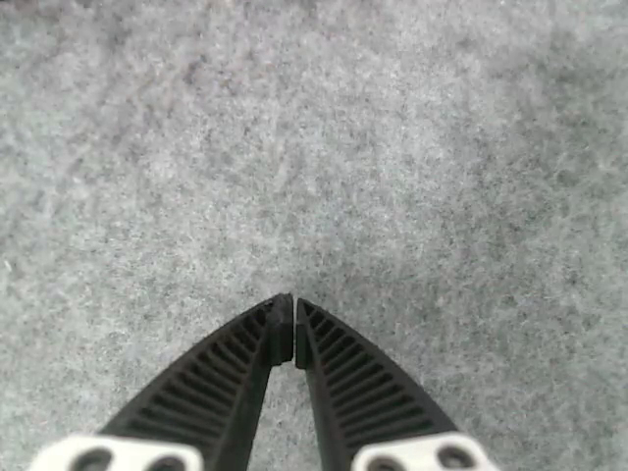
Depth-wise, the spot at pixel (308, 21) or the spot at pixel (347, 376): which comes first?
The spot at pixel (347, 376) is nearer.

Depth-wise, the spot at pixel (206, 58) or the spot at pixel (337, 342): which comes first?
The spot at pixel (337, 342) is nearer.

Depth-wise, the spot at pixel (296, 28) or the spot at pixel (306, 339): which comes first?
The spot at pixel (306, 339) is nearer.

From the viewpoint of this shot, is the spot at pixel (247, 39) under 8cm away?
Nope

What is the true 3D distance from the spot at pixel (308, 21) to the spot at pixel (306, 339)?
Estimated: 12.9cm.

I'm wondering how far the spot at pixel (206, 58) is from the spot at pixel (337, 342).
Around 12.8cm.

I'd like to know the distance between the spot at pixel (296, 28) and the spot at pixel (347, 376).
About 14.0cm, straight-line.

